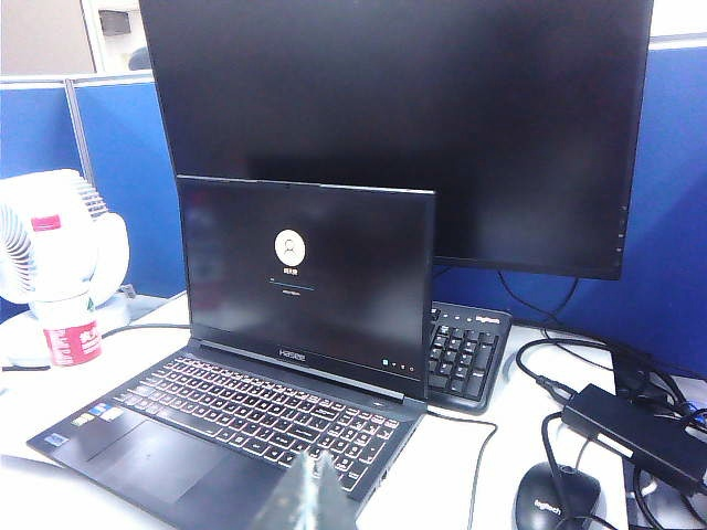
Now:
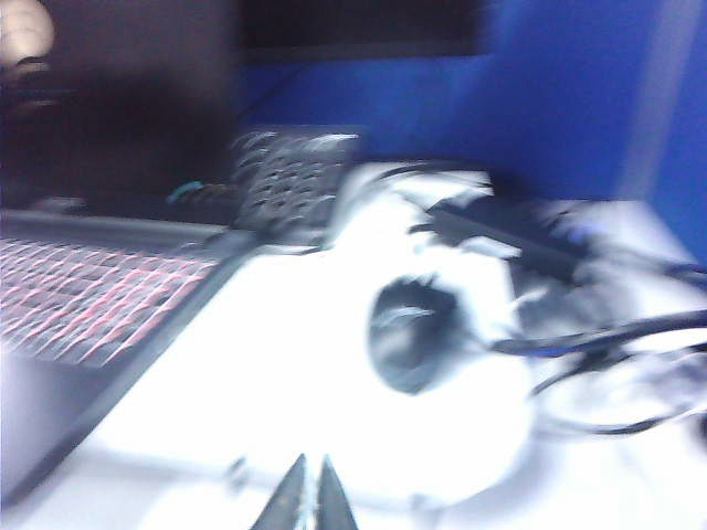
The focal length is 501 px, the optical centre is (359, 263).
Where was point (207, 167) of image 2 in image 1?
[396, 352]
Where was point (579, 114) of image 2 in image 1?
[701, 310]
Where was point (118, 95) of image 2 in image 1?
[344, 298]
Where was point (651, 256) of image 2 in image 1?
out of view
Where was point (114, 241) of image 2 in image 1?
[324, 391]
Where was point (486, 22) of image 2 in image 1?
[616, 259]
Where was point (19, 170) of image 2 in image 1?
[265, 330]
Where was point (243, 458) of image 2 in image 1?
out of view
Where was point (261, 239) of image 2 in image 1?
[426, 404]
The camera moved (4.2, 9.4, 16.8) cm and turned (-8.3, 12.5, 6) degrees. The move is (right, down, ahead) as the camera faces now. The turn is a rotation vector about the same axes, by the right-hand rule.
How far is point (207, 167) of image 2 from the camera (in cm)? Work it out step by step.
In image 1: (396, 352)
Lens distortion: small
With the camera's turn undone = (396, 352) rotated by (8.3, -12.5, -6) degrees = (292, 280)
Parallax in y = 280 − 167 = 113 px
Pixels from centre = 280 − 263 = 17 px
Depth = (focal length × move down − pixels from centre × move ahead) / parallax = (501 × 9.4 − 17 × 16.8) / 113 = (4709.4 − 285.6) / 113 = 4423.8 / 113 = 39.1 cm
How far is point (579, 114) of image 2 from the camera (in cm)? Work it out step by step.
In image 1: (701, 310)
Lens distortion: small
With the camera's turn undone = (701, 310) rotated by (8.3, -12.5, -6) degrees = (559, 209)
Parallax in y = 209 − 114 = 95 px
Pixels from centre = 209 − 263 = -54 px
Depth = (focal length × move down − pixels from centre × move ahead) / parallax = (501 × 9.4 − (-54) × 16.8) / 95 = (4709.4 − (-907.2)) / 95 = 5616.6 / 95 = 59.1 cm
